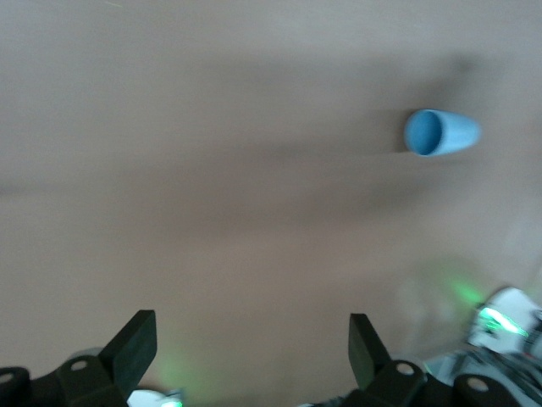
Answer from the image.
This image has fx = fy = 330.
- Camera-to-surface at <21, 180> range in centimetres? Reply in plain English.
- The surface at <21, 180> has a depth from the camera of 40.7 centimeters.
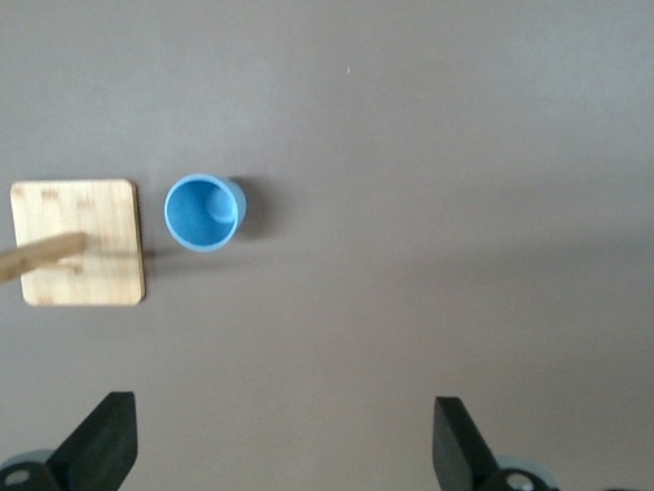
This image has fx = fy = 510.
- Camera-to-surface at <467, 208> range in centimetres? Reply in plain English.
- The surface at <467, 208> has a depth from the camera of 61.9 centimeters.
